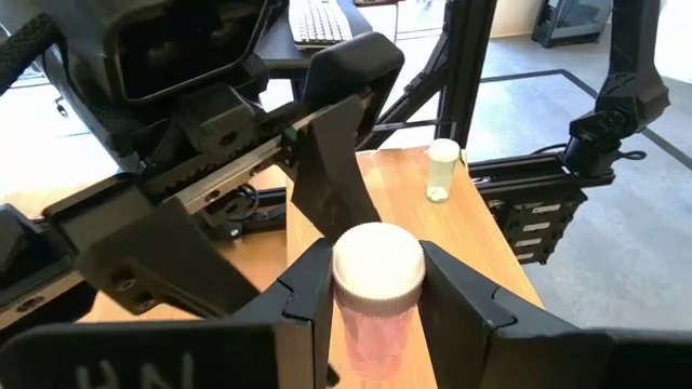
Q: From the camera's point of view, which is nearer: the pale yellow bottle at [442, 172] or point [288, 310]?
A: Point [288, 310], it seems.
Q: Work out how much farther point [144, 305] lies from the camera than the pink bottle at [376, 283] does.
A: Something like 0.026 m.
Q: Depth to point [187, 201], please.
A: It's about 0.128 m away.
Q: What's the distance from my viewpoint to point [254, 130]?
A: That's 0.137 m.
